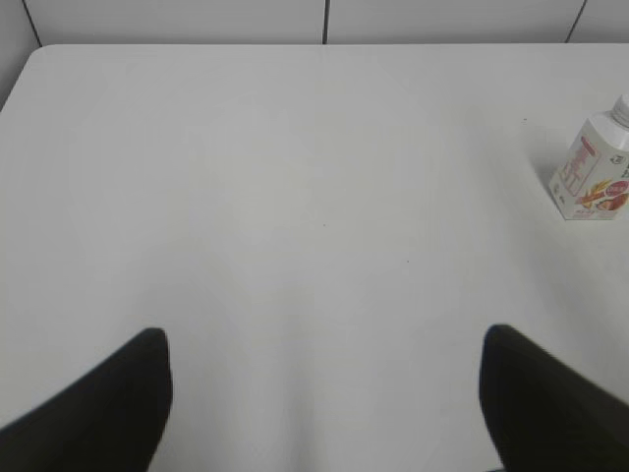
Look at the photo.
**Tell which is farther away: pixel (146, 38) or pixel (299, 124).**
Pixel (146, 38)

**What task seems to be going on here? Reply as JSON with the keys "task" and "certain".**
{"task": "possibly reaching for or having just put down the container on the right", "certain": false}

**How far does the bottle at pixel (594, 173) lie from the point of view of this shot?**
Around 0.392 m

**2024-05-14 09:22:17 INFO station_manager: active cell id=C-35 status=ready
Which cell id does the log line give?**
The log line gives the cell id as C-35.

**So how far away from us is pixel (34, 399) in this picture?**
Around 0.324 m

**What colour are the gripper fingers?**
The gripper fingers are black.

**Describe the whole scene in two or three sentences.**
A mostly empty, pale flat surface fills the view, with dark lines between panels along the top. A small carton-like container with printed pictures and lettering sits at the right edge, partly cut off. Two dark, blurry gripper fingers reach in from the bottom corners.

